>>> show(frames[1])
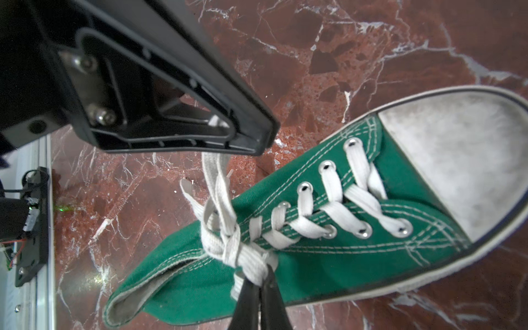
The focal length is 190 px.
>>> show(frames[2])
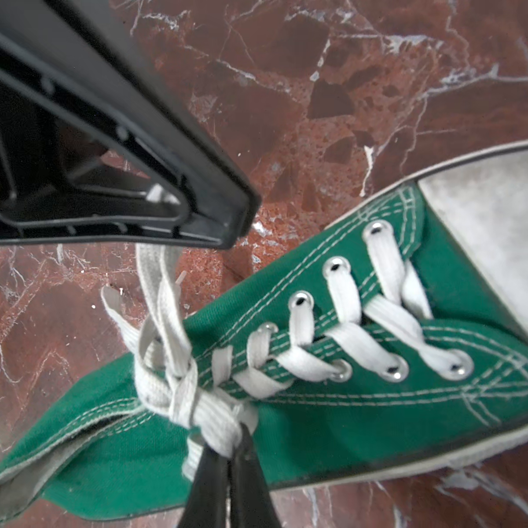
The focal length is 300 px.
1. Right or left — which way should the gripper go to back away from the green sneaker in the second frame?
left
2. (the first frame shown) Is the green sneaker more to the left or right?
right
